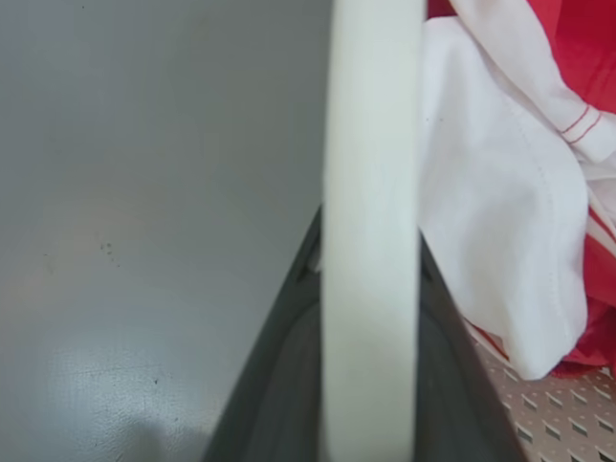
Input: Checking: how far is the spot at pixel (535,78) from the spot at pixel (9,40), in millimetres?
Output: 246 mm.
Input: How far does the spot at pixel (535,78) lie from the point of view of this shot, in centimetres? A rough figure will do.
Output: 13 cm.
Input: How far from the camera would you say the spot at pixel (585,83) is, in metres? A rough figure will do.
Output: 0.14 m.
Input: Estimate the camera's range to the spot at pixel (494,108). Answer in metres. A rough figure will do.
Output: 0.13 m.
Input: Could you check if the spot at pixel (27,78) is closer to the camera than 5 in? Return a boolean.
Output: False
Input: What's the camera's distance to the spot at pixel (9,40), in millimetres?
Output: 234 mm.
